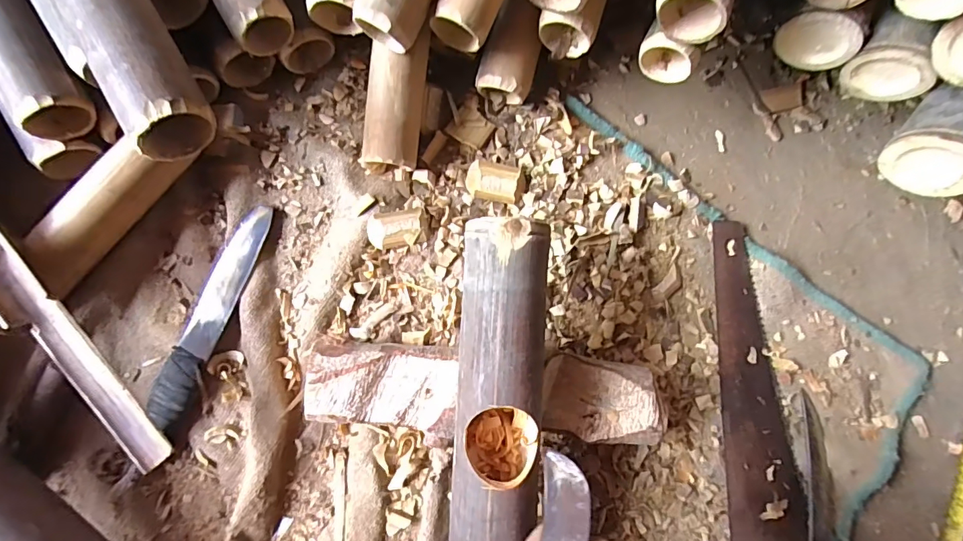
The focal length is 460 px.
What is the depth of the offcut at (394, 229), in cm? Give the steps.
Endpoints: (366, 234), (422, 226)
Physical size ~ 5.8 cm
Size in the image = sqrt((422 - 366)**2 + (234 - 226)**2) = 57 px
Distance = focal length * physical size / size in the image = 460 * 5.8 / 57 = 46.8 cm
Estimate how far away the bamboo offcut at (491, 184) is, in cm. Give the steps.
Endpoints: (466, 175), (524, 189)
Physical size ~ 6.3 cm
Size in the image = sqrt((524 - 466)**2 + (189 - 175)**2) = 60 px
Distance = focal length * physical size / size in the image = 460 * 6.3 / 60 = 48.3 cm
